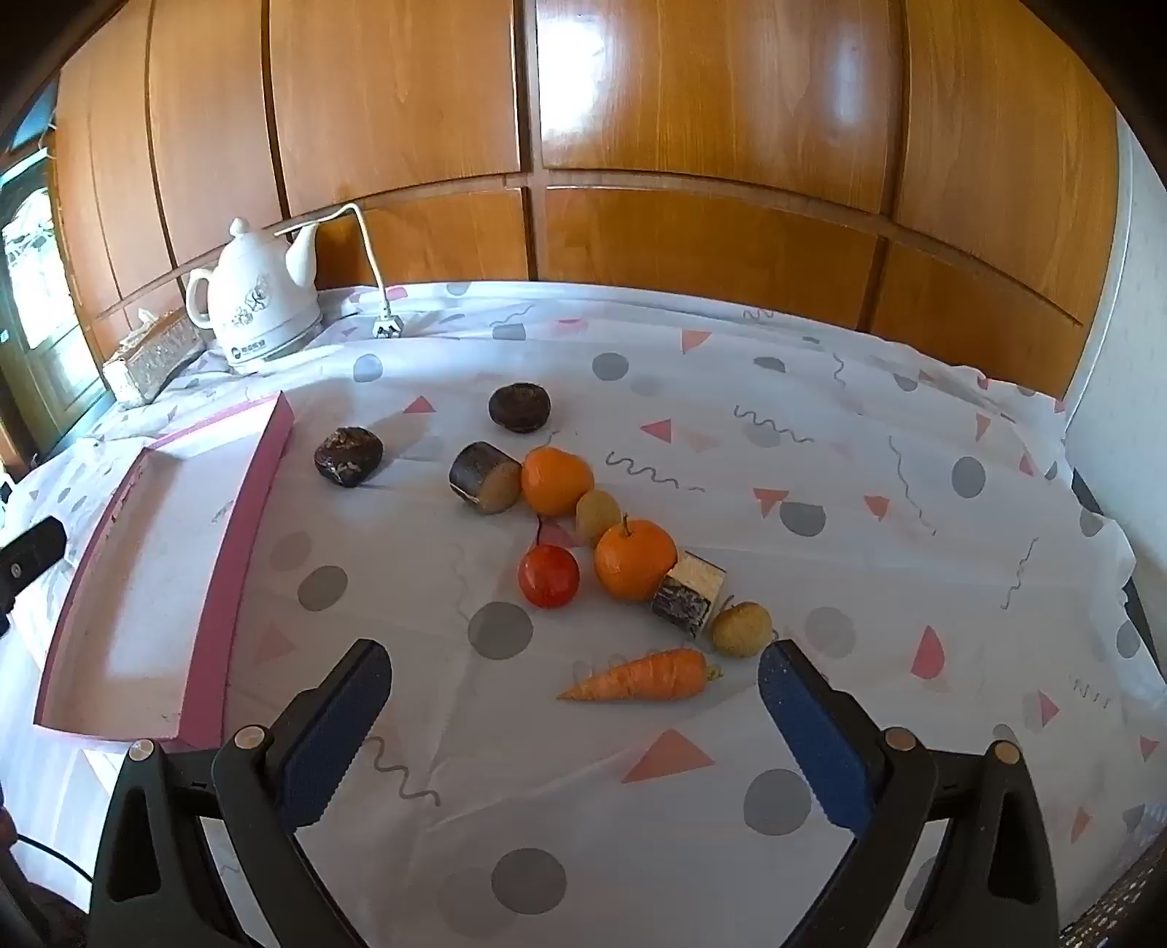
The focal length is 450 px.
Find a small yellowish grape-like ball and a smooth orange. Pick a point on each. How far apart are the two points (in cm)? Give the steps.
Small yellowish grape-like ball: at (597, 513), depth ≈ 22.7 cm
Smooth orange: at (556, 480), depth ≈ 23.6 cm
Difference across the image ≈ 2.7 cm
Depth difference = 23.6 - 22.7 = 0.9 cm
Distance = √(difference across the image² + depth difference²) = √(2.7² + 0.9²) = 2.8 cm
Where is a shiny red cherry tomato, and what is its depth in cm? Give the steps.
Pixel: (548, 574)
Edge pixels: (519, 588), (567, 549)
Size in pixels = √((567 - 519)² + (588 - 549)²) = 62 px
True size ≈ 2.9 cm
Distance from the camera = focal length × true size / size in pixels = 450 × 2.9 / 62 = 21.0 cm
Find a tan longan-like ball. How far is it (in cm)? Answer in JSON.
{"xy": [742, 629], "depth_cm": 17.9}
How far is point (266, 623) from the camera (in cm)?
19.5
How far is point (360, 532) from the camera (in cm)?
24.4
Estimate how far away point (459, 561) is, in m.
0.230
